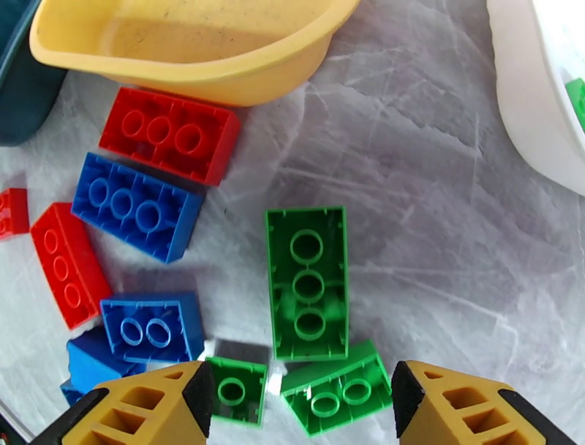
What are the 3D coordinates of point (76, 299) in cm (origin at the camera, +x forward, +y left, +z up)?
(12.6, 12.0, -4.0)

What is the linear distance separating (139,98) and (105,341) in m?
0.129

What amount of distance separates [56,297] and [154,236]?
7.8 centimetres

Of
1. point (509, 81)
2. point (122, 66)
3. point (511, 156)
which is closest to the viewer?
point (122, 66)

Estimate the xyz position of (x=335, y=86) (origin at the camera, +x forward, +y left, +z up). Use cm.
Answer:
(14.0, -1.7, 6.7)

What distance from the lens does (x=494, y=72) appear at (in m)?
0.137

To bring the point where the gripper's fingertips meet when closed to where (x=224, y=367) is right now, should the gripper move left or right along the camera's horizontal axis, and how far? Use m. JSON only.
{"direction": "left", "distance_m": 0.039}

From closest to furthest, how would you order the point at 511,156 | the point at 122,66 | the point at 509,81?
the point at 122,66 → the point at 509,81 → the point at 511,156

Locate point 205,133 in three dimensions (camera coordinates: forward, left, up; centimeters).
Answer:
(12.2, 4.0, 3.8)

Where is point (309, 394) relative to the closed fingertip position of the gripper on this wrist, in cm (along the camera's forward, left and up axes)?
(3.9, -0.2, -3.0)

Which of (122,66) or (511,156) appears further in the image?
(511,156)

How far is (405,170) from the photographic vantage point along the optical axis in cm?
14.1

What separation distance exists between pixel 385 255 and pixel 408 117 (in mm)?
69

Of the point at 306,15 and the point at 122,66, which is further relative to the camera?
the point at 306,15

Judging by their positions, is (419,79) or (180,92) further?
(419,79)

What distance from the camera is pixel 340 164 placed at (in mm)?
141

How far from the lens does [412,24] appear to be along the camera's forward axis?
0.137m

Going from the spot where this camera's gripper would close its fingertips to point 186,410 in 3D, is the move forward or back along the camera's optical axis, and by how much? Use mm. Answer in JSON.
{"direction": "back", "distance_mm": 26}

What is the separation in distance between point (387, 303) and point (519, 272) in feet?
0.279

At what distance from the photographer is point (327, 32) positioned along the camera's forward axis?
76mm

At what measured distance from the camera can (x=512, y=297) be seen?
0.142m

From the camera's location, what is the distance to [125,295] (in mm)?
136

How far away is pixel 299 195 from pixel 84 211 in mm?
109

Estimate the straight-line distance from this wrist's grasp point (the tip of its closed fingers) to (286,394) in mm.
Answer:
43

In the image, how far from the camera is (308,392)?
12.9cm

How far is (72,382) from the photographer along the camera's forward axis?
0.118m

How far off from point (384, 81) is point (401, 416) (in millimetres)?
146
